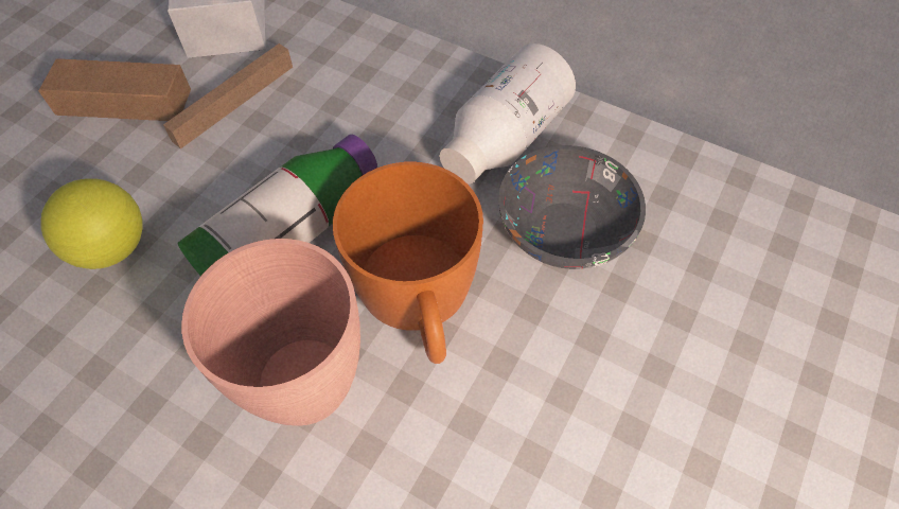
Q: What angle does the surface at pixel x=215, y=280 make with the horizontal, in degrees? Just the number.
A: 89
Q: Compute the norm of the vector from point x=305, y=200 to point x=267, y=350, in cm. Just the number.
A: 9.3
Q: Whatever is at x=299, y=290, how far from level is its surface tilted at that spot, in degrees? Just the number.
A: 82
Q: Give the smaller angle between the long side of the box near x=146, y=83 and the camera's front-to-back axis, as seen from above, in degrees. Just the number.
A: 85
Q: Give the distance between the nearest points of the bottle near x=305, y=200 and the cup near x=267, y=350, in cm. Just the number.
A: 2.6
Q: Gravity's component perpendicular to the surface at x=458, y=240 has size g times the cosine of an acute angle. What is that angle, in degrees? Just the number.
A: 81
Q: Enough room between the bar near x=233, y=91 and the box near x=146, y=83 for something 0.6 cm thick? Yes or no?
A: yes
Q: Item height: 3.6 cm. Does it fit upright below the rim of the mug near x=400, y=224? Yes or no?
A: yes
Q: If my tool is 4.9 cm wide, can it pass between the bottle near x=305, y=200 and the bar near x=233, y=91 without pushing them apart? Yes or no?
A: yes
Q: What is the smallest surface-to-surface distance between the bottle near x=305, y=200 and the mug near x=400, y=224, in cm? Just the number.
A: 2.1
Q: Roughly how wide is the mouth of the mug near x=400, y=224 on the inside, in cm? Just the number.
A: 7.9
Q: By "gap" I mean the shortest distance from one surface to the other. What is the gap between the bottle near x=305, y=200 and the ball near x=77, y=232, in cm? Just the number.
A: 3.2
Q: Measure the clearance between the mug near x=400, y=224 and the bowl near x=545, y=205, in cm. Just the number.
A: 2.1
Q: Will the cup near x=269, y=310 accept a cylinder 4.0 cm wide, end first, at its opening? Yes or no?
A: yes
